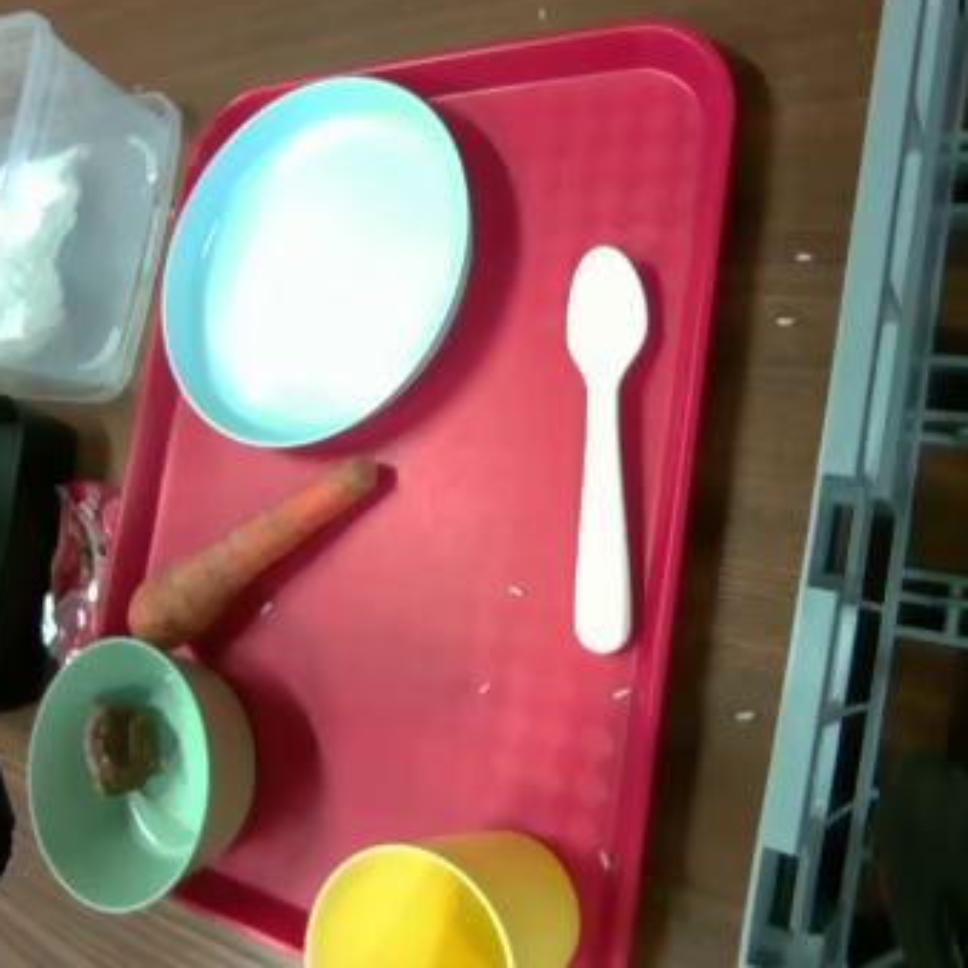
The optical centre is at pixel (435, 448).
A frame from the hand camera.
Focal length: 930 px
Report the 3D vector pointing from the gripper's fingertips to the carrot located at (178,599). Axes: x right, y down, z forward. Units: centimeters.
(-11.9, 3.5, 33.7)
